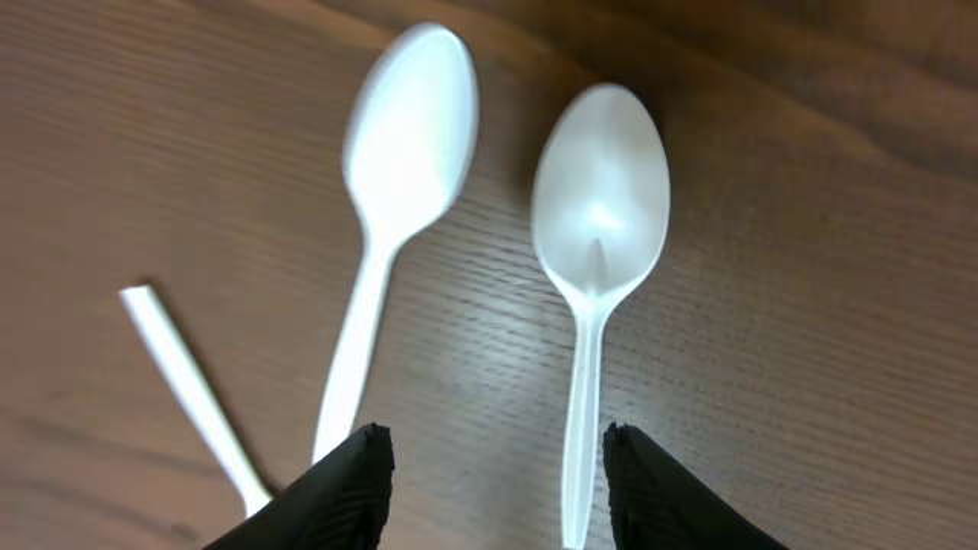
If you want to line up with the white handle at (158, 330), is it a left or a right move? Answer in a sentence. For the white handle at (158, 330), it's left.
How much does the wrist need to advance for the fingertips to be even with the white handle at (158, 330)? Tell me briefly. Close to 0.096 m.
